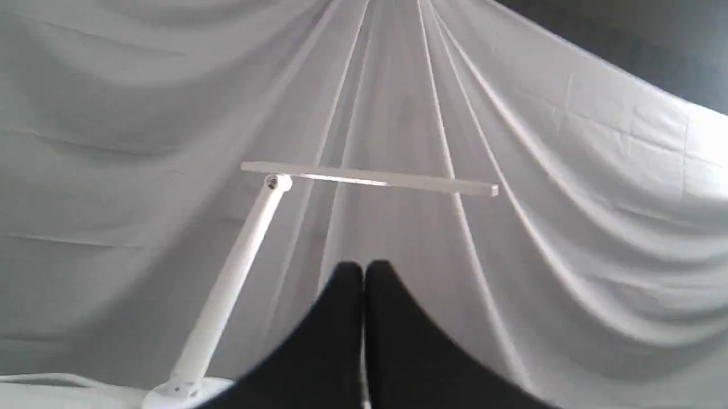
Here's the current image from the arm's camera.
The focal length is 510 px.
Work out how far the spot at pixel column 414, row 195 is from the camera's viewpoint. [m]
1.56 m
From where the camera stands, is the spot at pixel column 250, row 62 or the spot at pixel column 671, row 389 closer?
the spot at pixel column 250, row 62
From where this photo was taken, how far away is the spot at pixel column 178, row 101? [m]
1.34 m
